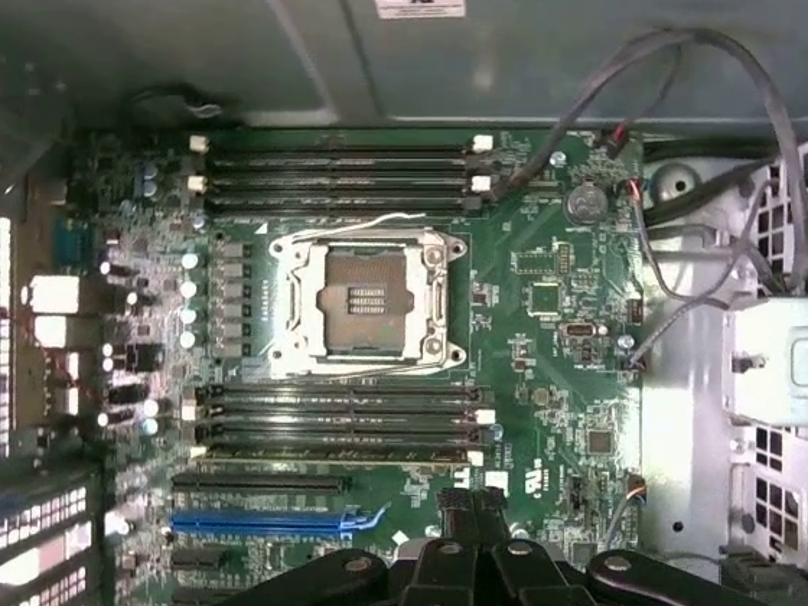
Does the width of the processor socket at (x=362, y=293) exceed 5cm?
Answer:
Yes
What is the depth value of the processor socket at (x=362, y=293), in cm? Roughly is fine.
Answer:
30cm
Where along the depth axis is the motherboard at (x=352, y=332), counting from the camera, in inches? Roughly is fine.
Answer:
12in
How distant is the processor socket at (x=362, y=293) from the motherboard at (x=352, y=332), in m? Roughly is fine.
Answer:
0.02m
